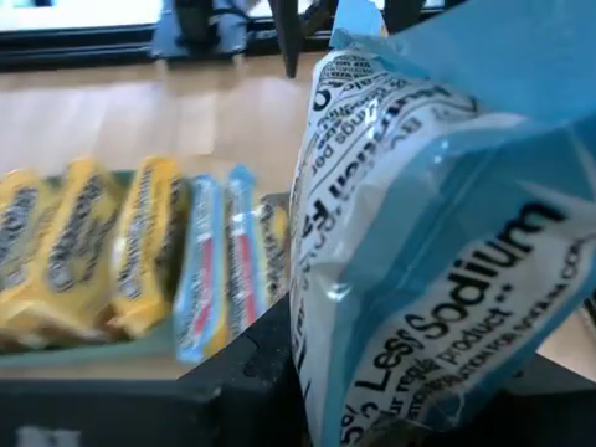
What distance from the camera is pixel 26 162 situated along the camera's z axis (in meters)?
0.470

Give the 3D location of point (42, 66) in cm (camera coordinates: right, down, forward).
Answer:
(-35.1, -21.7, 57.1)

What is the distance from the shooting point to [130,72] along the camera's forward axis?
0.563 meters

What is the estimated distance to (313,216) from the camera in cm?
6.7

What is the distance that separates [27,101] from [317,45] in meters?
0.389

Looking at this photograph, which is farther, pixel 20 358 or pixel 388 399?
pixel 20 358

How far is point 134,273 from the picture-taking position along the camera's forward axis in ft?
0.823

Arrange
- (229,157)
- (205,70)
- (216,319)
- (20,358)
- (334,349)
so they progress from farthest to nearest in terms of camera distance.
(205,70) > (229,157) > (20,358) > (216,319) > (334,349)

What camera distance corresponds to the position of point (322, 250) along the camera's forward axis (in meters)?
0.061

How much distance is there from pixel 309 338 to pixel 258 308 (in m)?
0.188

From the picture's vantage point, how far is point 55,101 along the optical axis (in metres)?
0.531

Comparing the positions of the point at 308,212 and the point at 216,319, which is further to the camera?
the point at 216,319

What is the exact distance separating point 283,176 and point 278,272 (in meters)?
0.200

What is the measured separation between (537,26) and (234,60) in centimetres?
56.7

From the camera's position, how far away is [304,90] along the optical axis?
1.742 ft

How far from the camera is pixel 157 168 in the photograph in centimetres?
29.1

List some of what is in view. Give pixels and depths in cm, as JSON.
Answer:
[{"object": "crinkly blue-and-white plastic noodle packet", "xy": [440, 248], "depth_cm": 5.0}]

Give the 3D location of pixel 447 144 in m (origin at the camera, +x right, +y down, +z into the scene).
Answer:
(0.018, -0.009, 0.046)
